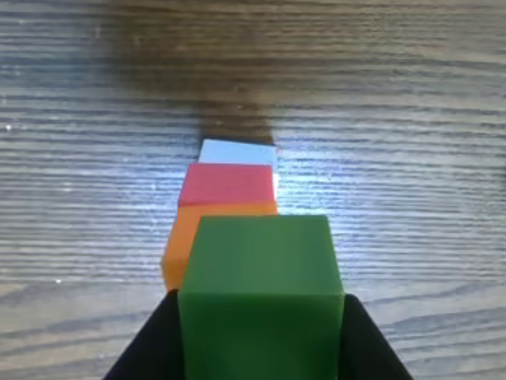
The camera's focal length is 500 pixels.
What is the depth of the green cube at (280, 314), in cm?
8.4
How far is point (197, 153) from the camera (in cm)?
18.1
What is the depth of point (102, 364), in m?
0.217
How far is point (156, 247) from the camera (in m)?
0.195
